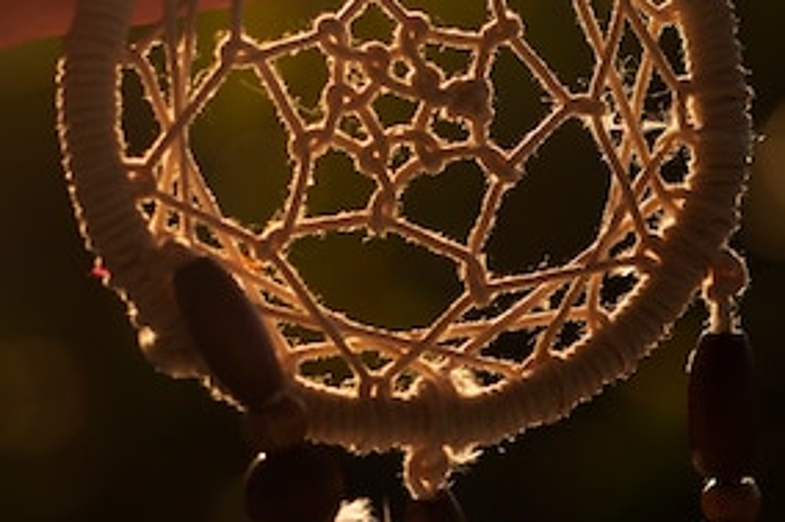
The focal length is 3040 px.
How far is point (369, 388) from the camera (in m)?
0.39
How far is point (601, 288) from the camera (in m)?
0.40
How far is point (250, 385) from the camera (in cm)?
36.0
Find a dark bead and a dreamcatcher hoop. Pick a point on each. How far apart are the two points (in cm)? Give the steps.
Dark bead: pixel (228, 332), depth ≈ 35.7 cm
Dreamcatcher hoop: pixel (418, 103), depth ≈ 40.3 cm
Offset across the image ≈ 3.8 cm
Depth offset = 40.3 - 35.7 = 4.6 cm
Total distance = sqrt(offset across the image^2 + depth offset^2) = sqrt(3.8^2 + 4.6^2) = 6.0 cm
